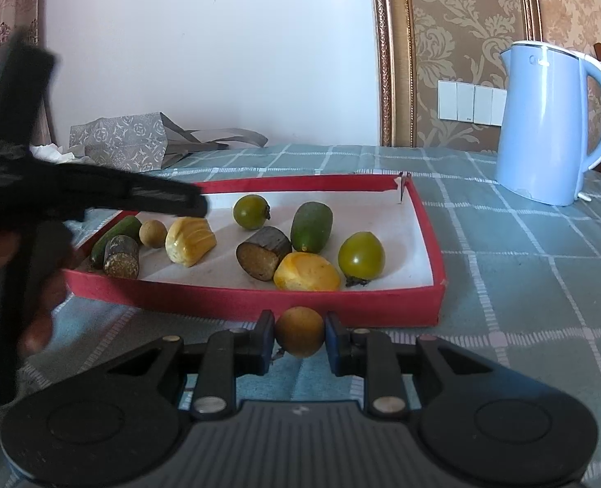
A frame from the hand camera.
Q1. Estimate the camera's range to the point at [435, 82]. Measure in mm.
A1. roughly 560 mm

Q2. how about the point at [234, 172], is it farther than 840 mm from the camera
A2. no

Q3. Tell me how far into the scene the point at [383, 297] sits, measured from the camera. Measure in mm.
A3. roughly 171 mm

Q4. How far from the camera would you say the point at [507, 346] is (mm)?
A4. roughly 159 mm

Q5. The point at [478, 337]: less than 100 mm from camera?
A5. no

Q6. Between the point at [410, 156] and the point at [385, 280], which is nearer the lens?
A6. the point at [385, 280]

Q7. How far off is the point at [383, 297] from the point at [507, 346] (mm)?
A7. roughly 96 mm

